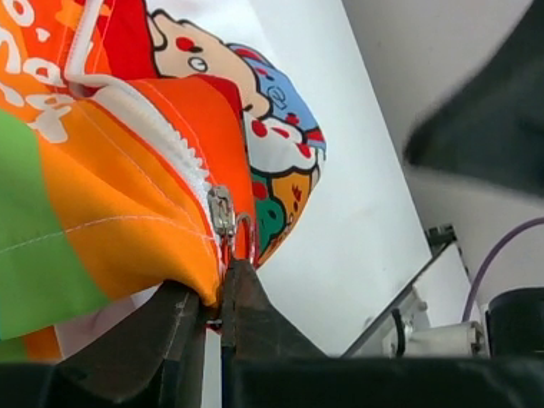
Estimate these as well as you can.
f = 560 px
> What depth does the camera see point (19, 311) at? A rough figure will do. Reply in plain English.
Point (19, 311) sits about 14 cm away.
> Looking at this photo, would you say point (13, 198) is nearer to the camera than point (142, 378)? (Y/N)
N
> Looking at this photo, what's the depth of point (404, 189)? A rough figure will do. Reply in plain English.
Somewhere near 71 cm.
